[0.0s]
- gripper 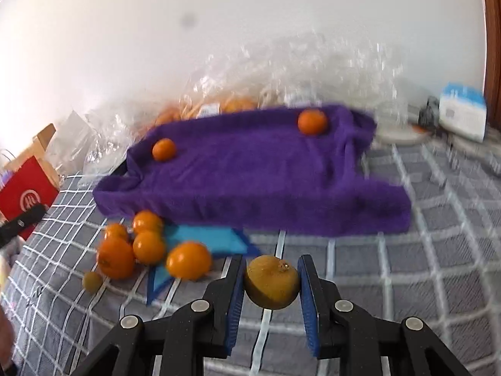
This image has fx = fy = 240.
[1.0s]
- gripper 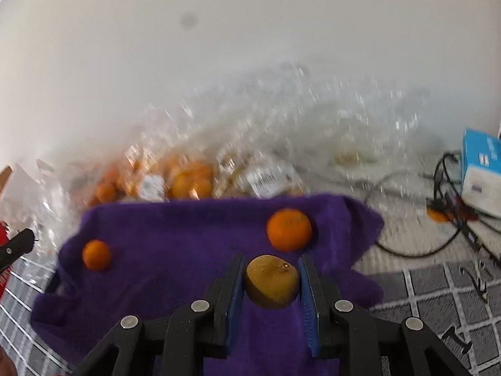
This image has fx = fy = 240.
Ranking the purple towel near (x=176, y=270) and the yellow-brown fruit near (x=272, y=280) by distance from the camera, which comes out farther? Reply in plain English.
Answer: The purple towel is further.
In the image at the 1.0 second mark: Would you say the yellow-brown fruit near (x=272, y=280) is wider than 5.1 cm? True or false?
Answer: false
